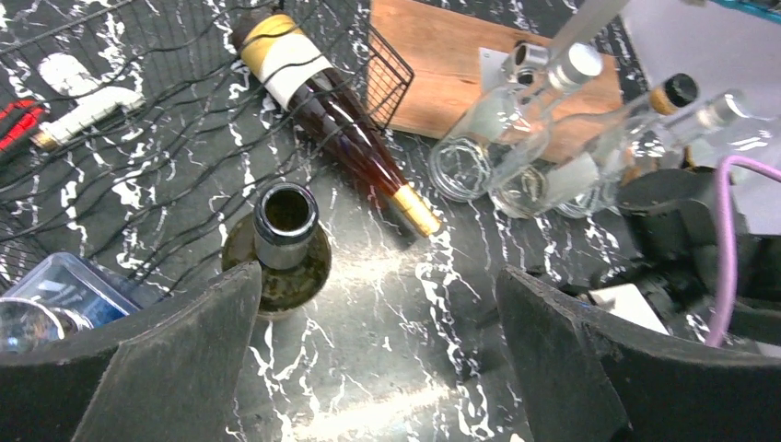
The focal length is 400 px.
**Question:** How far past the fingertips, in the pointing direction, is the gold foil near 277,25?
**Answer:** About 0.367 meters

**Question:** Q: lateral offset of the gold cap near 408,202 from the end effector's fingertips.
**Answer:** 0.031 meters right

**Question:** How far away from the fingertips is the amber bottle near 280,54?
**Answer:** About 0.365 meters

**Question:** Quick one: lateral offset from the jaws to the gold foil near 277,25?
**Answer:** 0.114 meters left

